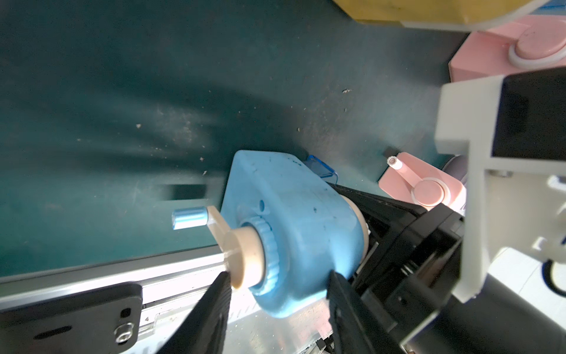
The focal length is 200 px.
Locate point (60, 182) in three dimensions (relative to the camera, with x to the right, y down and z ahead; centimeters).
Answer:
(-10.0, 0.4, 9.0)

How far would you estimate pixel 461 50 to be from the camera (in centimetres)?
19.9

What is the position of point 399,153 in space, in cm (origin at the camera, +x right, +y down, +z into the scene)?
(15.0, -2.4, 25.0)

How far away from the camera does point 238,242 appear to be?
84 mm

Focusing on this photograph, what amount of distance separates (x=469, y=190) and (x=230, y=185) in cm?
11.9

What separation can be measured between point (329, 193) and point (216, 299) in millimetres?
70

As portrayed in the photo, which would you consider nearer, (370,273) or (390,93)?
(370,273)

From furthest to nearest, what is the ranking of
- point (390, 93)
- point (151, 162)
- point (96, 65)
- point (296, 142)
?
1. point (390, 93)
2. point (296, 142)
3. point (151, 162)
4. point (96, 65)

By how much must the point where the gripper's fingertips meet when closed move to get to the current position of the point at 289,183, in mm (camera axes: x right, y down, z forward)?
(5, -45, 10)

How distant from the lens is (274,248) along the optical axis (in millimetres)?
85

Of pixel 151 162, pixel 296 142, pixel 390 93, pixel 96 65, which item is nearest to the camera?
pixel 96 65

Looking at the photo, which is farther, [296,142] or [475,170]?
[296,142]

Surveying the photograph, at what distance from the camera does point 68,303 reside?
0.117 metres

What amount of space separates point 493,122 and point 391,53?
10.8 centimetres

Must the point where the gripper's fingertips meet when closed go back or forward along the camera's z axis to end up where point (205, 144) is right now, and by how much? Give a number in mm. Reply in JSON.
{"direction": "forward", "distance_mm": 21}

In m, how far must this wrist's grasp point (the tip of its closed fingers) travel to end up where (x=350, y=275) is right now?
0.036

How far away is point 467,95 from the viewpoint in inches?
3.19

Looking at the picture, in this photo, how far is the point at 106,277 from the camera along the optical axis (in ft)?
0.414

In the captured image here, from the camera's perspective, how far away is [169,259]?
0.481ft

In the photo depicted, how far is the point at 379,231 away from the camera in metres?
0.123

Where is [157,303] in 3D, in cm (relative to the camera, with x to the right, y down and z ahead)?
(-10.1, 10.0, 16.3)

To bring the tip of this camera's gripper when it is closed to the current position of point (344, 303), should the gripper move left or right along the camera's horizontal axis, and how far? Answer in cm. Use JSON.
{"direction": "right", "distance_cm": 2.4}

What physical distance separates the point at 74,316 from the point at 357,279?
0.171m

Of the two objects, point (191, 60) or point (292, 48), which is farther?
point (292, 48)

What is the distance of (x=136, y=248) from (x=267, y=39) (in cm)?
14.3

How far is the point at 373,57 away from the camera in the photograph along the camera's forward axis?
14.9 cm

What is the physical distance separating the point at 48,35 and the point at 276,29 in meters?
0.090
